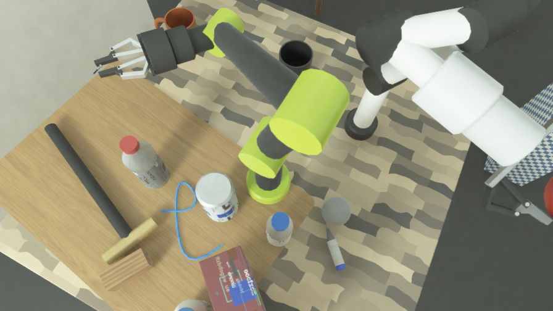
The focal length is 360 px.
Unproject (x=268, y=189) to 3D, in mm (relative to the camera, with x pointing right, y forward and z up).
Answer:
(-15, 716, -67)

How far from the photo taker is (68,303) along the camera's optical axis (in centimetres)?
127.6

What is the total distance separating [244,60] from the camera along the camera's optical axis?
0.567 metres

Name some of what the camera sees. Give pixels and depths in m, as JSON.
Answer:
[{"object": "ball", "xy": [336, 211], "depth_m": 0.689}, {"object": "bottle", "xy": [144, 162], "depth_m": 0.646}, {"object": "hammer", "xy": [102, 200], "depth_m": 0.718}, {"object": "can", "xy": [217, 196], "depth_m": 0.626}]

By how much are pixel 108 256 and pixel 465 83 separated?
2.117 ft

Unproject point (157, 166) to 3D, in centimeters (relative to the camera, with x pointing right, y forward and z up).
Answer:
(-22.4, 68.5, -2.0)

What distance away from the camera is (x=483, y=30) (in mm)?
388

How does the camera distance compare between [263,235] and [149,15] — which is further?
[149,15]

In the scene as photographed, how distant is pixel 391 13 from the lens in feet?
1.427

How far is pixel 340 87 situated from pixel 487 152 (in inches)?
7.42

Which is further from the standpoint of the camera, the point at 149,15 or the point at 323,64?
the point at 149,15

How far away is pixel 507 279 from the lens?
1335mm

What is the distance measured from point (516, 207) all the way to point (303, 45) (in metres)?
0.548

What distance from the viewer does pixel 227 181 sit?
63.7 cm

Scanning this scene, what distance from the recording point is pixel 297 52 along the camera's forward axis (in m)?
0.849

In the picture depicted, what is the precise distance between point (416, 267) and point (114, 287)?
563 mm

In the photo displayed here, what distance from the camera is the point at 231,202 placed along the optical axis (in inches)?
25.73

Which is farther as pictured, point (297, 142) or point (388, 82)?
point (388, 82)
